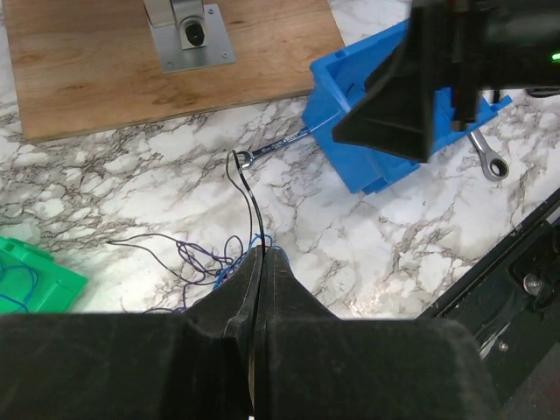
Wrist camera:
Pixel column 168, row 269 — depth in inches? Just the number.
15.5
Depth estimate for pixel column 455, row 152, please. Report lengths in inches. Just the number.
20.0
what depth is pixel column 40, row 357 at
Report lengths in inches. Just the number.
1.2
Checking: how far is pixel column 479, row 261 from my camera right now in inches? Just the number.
18.3
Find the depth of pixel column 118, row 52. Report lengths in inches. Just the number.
17.4
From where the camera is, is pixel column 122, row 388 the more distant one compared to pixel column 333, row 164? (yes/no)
No.
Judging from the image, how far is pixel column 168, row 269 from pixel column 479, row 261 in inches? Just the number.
16.0
